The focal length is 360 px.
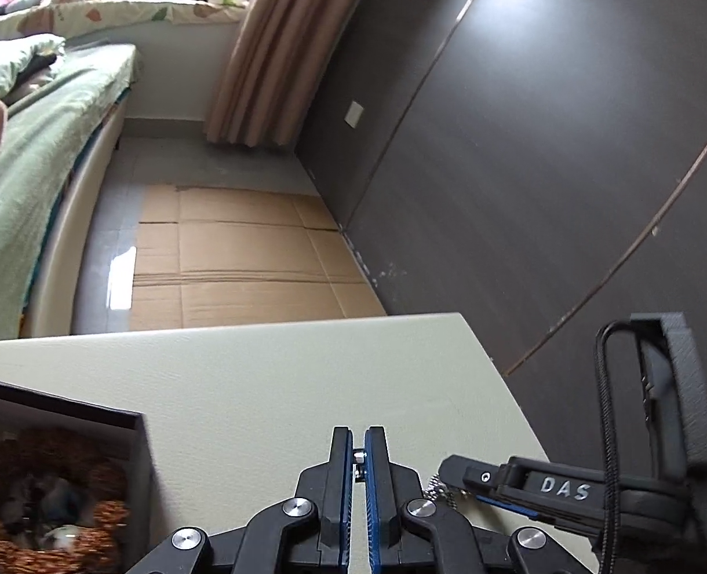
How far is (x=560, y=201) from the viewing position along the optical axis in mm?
583

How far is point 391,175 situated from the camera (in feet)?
3.359

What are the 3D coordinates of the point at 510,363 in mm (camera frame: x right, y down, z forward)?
(322, 147, 666)

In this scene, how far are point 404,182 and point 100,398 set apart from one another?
0.935 m

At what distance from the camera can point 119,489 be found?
0.106 m

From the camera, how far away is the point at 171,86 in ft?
3.928

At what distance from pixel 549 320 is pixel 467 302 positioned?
21.1 centimetres

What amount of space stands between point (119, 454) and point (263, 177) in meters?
1.360

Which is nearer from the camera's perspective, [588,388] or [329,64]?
[588,388]

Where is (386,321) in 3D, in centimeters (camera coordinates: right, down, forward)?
(2.8, 2.9, 30.2)

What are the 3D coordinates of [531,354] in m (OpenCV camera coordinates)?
(0.349, 0.121, 0.627)

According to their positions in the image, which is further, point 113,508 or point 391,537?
point 113,508

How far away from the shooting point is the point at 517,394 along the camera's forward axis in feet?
2.114

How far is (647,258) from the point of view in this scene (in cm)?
43.7

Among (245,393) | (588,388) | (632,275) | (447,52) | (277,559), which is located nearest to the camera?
(277,559)

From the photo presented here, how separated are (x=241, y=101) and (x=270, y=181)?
370mm

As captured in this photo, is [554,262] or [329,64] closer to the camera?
[554,262]

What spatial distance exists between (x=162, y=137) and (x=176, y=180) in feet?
1.355

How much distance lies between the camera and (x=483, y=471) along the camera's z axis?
0.510 feet

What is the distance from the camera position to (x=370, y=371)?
10.05 inches

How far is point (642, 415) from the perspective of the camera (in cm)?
41.7

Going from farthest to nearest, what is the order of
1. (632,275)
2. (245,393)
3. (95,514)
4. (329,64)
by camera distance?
(329,64) > (632,275) > (245,393) > (95,514)

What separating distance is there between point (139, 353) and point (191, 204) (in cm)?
100.7
